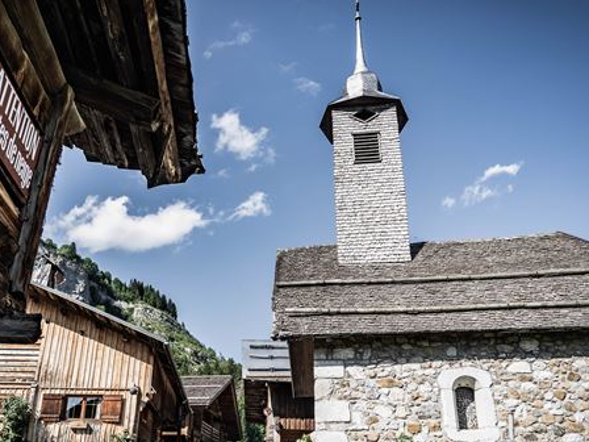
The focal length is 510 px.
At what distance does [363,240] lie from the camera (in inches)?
519

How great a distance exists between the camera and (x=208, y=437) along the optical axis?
2794 centimetres

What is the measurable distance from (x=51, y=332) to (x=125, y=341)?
7.23ft

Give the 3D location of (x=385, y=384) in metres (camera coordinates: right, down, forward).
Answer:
(1.68, 3.02, 9.36)

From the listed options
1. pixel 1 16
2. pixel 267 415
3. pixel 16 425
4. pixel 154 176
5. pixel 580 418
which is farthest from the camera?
pixel 267 415

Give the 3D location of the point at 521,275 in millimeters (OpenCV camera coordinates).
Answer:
(4883, 1184, 11122)

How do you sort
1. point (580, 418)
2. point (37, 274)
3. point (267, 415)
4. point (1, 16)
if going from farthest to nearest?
point (37, 274), point (267, 415), point (580, 418), point (1, 16)

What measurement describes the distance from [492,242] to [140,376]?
1045 centimetres

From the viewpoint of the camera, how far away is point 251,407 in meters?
21.9

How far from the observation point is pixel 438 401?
919cm

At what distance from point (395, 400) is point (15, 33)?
8.48 meters

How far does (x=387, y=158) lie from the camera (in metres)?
14.1

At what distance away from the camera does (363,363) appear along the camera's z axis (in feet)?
31.3

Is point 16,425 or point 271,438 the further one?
point 271,438

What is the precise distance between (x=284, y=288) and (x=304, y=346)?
1710 mm

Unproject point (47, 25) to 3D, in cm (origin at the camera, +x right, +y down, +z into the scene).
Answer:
(-150, -119, 305)

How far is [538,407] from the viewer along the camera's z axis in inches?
357

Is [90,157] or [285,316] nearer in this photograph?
[90,157]

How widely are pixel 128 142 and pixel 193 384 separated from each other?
26150 mm

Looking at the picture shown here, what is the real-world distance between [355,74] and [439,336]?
9.59m

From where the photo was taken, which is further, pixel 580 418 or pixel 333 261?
pixel 333 261

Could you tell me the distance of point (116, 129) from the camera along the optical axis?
384cm

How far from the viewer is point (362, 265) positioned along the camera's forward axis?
12.8 meters
